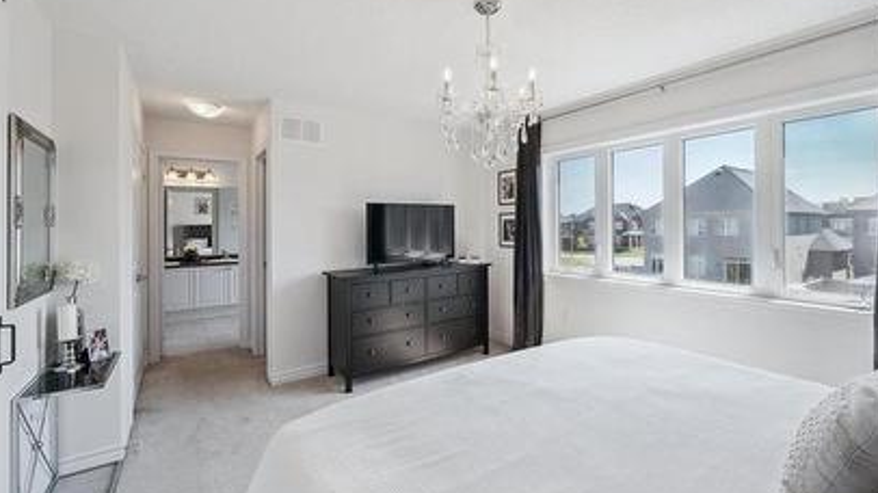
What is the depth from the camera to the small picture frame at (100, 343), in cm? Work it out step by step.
Edge pixels: (100, 327), (100, 361)
Physical size parallel to the image plane ≈ 17.8 cm
Size in pixels = 361 - 327 = 34 px
Focal length ≈ 420 px
Distance = focal length × physical size / size in pixels = 420 × 17.8 / 34 = 219.9 cm
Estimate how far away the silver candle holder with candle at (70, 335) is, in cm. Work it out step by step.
Edge pixels: (68, 300), (69, 370)
Physical size parallel to the image plane ≈ 34.3 cm
Size in pixels = √((69 - 68)² + (370 - 300)²) = 70 px
Distance = focal length × physical size / size in pixels = 420 × 34.3 / 70 = 205.8 cm
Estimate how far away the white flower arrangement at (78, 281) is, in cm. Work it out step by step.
Edge pixels: (78, 260), (78, 304)
Physical size parallel to the image plane ≈ 21.5 cm
Size in pixels = 304 - 260 = 44 px
Distance = focal length × physical size / size in pixels = 420 × 21.5 / 44 = 205.2 cm
